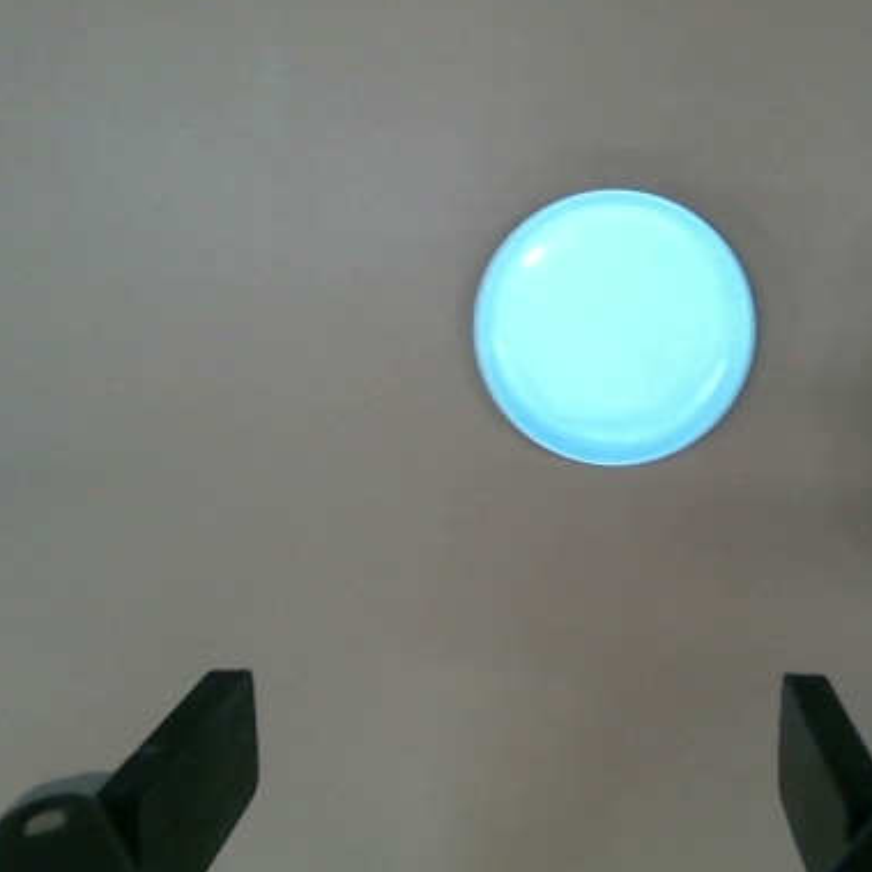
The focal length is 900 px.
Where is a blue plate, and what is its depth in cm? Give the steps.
Location: (615, 309)
Opposite edges: (475, 326), (753, 326)
Size in the image = 753 − 475 = 278 px
Actual size ≈ 18.9 cm
Depth = focal length × actual size ÷ size in the image = 900 × 18.9 ÷ 278 = 61.2 cm
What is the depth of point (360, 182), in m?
0.614
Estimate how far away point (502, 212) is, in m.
0.613
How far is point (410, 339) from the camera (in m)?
0.626
